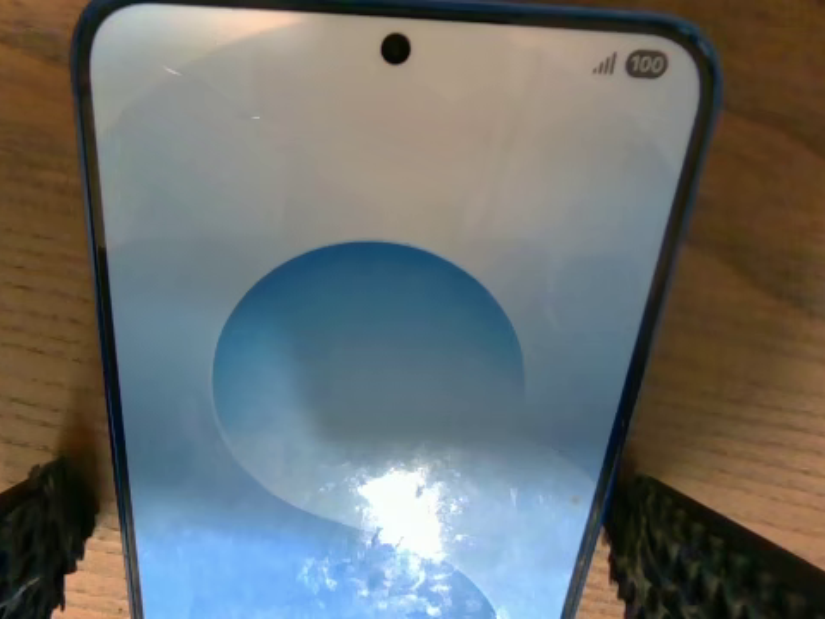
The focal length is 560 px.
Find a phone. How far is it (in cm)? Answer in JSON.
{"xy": [394, 172], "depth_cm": 6.8}
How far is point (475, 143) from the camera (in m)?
0.066
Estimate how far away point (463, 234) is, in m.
0.070
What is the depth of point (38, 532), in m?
0.087
